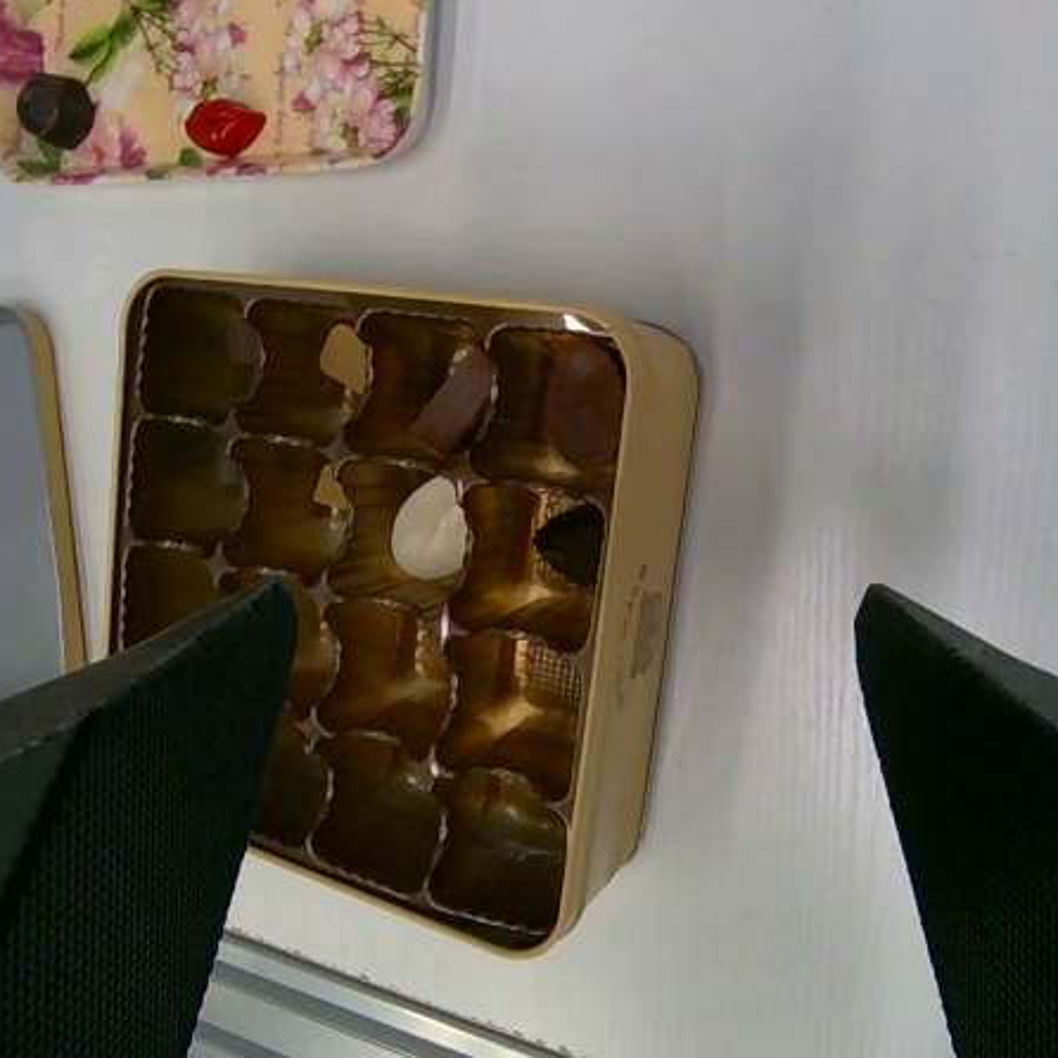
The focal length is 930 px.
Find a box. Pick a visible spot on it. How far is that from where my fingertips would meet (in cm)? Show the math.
Where the fingertips would meet: at (571, 600), depth ≈ 14.9 cm
Box: at (646, 563), depth ≈ 25.9 cm
Ahead = object depth − fingertip depth = 25.9 − 14.9 = 11.0 cm
Right of the fingertips ≈ 1.9 cm
Down from the fingertips ≈ 0.3 cm
Total distance = √(ahead² + right² + down²) = √(11.0² + 1.9² + 0.3²) = 11.2 cm
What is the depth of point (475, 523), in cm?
26.4
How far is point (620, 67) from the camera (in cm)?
28.5
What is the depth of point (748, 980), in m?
0.29
